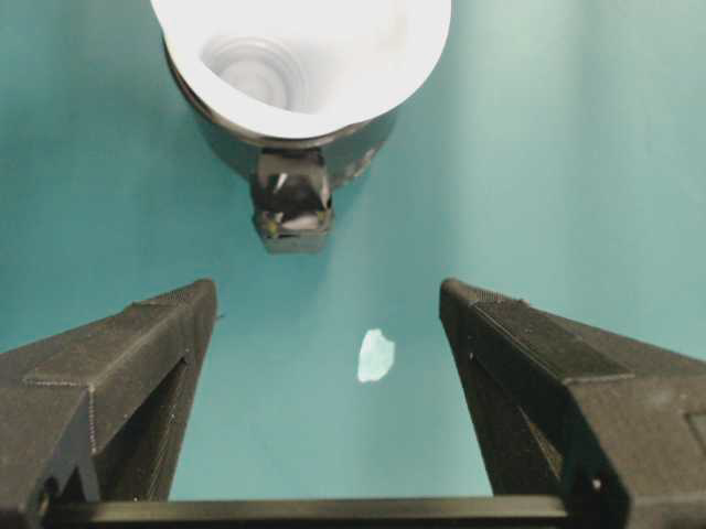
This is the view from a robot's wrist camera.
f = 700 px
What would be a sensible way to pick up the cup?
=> Hold it gently and keep it upright.
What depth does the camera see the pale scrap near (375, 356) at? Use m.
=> about 0.239 m
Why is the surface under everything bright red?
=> The surface isn't red; it's a blue-green teal.
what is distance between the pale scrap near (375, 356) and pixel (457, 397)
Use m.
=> about 0.031 m
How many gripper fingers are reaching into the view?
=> There are two gripper fingers.
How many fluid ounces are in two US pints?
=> Two US pints make 32 US fluid ounces.
